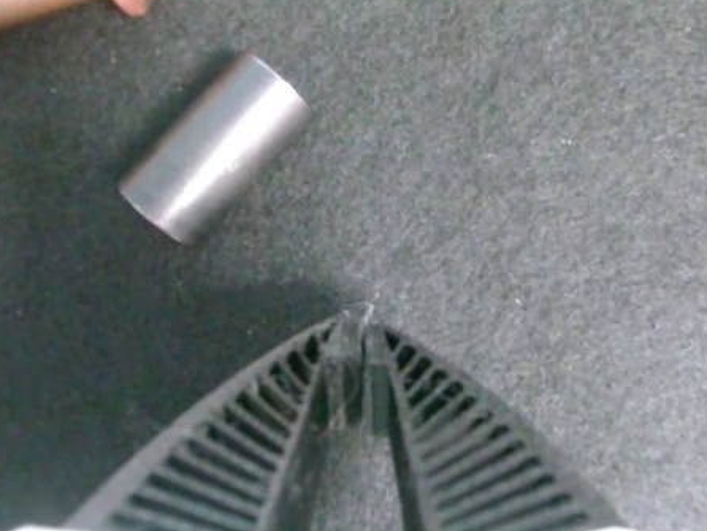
1. Camera-to-spot at pixel (86, 38) range, in cm? Format: JSON
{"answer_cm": 14.7}
2. I'd like to know the distance between the spot at pixel (655, 35) and the spot at pixel (24, 452). Use cm. Format: JSON
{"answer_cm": 15.0}
3. What distance is the spot at pixel (145, 230) from the camera at, in cm? Format: JSON
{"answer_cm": 14.6}
4. depth from camera for the spot at pixel (210, 498)
Use cm. Format: JSON
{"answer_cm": 8.6}
5. how far away is the spot at pixel (24, 452) from the camera in this shot
Use cm. Format: JSON
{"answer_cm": 14.5}
